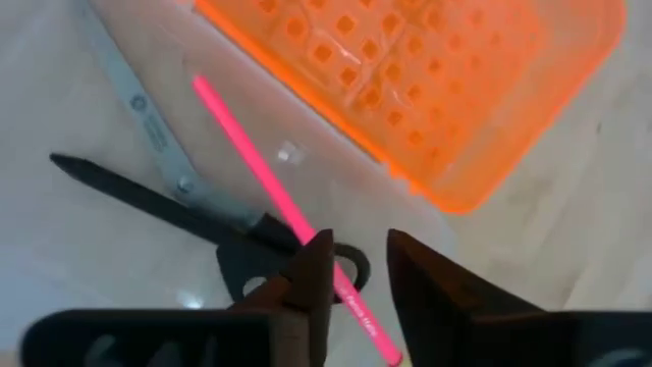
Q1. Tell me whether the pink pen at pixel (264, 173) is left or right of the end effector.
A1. Left

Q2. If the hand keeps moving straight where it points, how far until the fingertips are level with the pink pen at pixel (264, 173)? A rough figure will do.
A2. Roughly 6 cm

